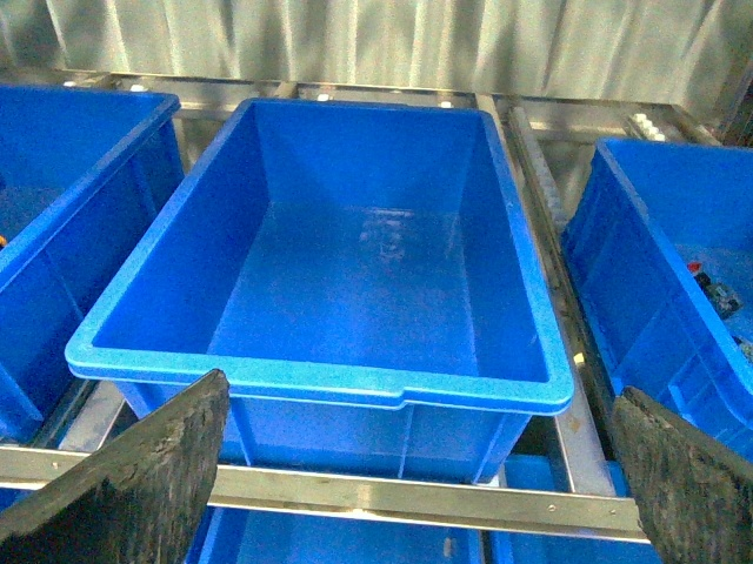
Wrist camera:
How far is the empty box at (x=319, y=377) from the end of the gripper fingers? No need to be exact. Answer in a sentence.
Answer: It measures 210 mm.
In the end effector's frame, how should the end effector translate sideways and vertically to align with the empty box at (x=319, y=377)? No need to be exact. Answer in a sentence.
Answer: It's 45 mm left and 132 mm down.
